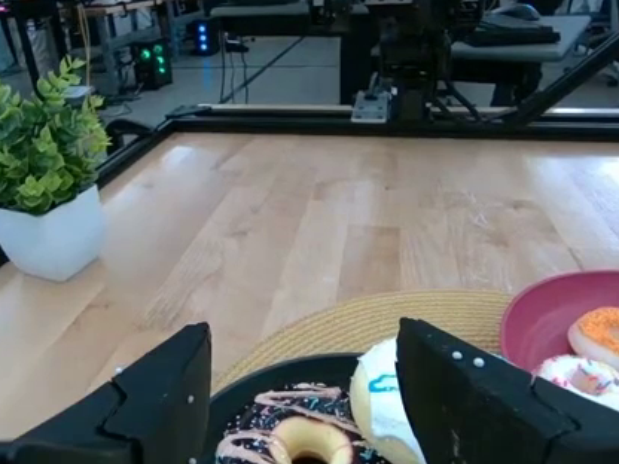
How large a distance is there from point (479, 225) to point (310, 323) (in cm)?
22.1

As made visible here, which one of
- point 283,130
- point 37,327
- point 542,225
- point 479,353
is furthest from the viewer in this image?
point 283,130

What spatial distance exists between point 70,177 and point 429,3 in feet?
1.272

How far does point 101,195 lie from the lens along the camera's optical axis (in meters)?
0.553

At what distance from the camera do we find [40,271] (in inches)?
15.24

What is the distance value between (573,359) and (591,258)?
0.183 meters

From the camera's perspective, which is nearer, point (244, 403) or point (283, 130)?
point (244, 403)

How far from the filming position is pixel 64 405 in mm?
283

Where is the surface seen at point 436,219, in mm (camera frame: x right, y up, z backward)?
(124, 12, -497)

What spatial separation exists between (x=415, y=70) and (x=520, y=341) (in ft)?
1.569

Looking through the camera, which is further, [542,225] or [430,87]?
[430,87]

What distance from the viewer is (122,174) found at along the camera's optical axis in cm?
61.0

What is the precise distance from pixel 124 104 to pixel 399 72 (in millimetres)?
3244

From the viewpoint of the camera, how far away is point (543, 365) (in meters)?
0.290

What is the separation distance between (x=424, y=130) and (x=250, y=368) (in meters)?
0.509

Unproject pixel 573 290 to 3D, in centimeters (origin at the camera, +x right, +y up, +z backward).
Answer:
(18.2, -4.1, -35.4)

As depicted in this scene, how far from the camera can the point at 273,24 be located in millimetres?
1129

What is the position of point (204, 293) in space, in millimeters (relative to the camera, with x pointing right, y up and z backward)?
(-86, -50, -385)

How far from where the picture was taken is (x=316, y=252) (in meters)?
0.441

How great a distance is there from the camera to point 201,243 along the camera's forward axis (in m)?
0.455

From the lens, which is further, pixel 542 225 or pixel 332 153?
pixel 332 153

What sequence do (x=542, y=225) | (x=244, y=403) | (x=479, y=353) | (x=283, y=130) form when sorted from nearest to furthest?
(x=479, y=353) < (x=244, y=403) < (x=542, y=225) < (x=283, y=130)

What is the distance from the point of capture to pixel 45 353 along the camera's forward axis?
1.054ft
